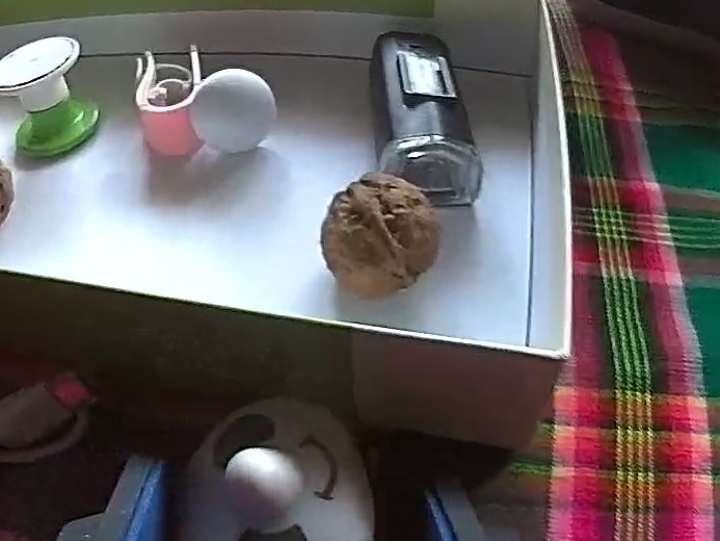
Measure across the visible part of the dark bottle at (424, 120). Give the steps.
Real span ≈ 2.3 cm
Opposite edges: (382, 122), (468, 118)
Span in pixels = √((468 - 382)² + (122 - 118)²) = 86 px
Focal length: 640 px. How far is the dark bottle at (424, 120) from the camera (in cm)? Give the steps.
Distance from the camera = focal length × real span / span in pixels = 640 × 2.3 / 86 = 17.1 cm
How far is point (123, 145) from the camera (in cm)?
20.7
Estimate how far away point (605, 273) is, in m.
0.152
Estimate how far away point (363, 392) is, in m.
0.122
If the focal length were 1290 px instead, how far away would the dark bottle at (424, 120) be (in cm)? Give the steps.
Distance from the camera = focal length × real span / span in pixels = 1290 × 2.3 / 86 = 34.5 cm
